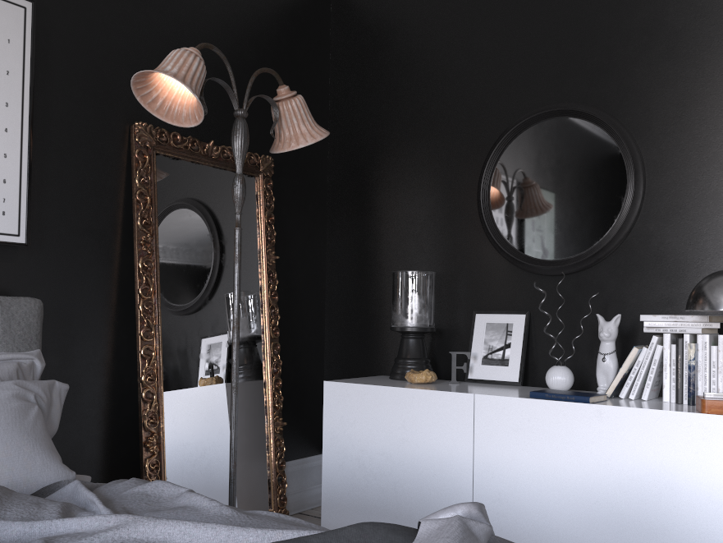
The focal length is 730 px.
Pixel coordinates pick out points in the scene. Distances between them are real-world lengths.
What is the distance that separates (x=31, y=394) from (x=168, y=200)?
145cm

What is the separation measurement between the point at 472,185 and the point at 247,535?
115 inches

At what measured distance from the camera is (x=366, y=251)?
4682 millimetres

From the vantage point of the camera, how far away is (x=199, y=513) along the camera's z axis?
1.96m

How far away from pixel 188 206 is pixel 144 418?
3.70 feet

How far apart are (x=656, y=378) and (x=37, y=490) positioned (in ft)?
8.52

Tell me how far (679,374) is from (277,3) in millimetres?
3152

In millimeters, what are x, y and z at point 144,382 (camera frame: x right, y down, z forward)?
(-1049, 534, 3487)

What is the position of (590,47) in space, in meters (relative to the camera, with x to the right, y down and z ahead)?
(1.21, -1.18, 3.89)

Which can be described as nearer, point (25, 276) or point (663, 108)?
point (25, 276)

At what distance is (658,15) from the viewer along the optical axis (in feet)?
12.1

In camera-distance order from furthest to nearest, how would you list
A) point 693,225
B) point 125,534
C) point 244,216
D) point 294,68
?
point 294,68 → point 244,216 → point 693,225 → point 125,534

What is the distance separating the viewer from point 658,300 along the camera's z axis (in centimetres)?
360

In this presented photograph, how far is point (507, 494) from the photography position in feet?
10.8

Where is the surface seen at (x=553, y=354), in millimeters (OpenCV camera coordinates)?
(1032, 446, 3900)

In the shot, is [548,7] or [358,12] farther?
[358,12]

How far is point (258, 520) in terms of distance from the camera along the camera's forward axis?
6.43 feet

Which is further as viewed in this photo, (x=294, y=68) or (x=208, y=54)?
(x=294, y=68)

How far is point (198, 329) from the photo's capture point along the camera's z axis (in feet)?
12.5

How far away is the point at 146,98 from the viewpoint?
309 cm

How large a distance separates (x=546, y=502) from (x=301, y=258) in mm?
2208

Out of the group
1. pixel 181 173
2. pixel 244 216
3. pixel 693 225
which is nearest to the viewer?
pixel 693 225

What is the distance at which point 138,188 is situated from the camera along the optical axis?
3.61m
